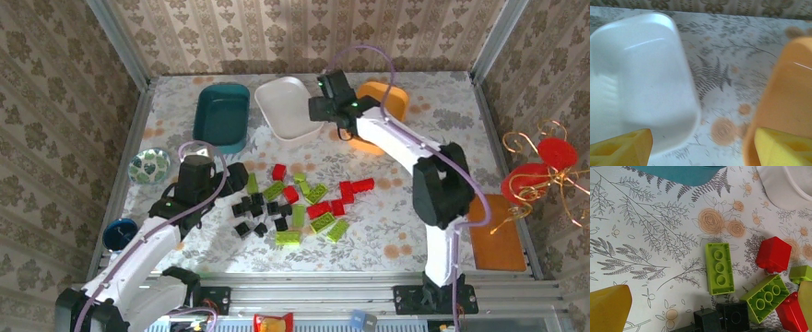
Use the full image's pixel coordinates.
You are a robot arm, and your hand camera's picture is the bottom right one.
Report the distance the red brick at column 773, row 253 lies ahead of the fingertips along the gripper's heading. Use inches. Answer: About 4.9 in
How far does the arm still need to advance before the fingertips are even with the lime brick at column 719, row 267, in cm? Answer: About 10.6 cm
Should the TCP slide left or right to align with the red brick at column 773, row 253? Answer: Right
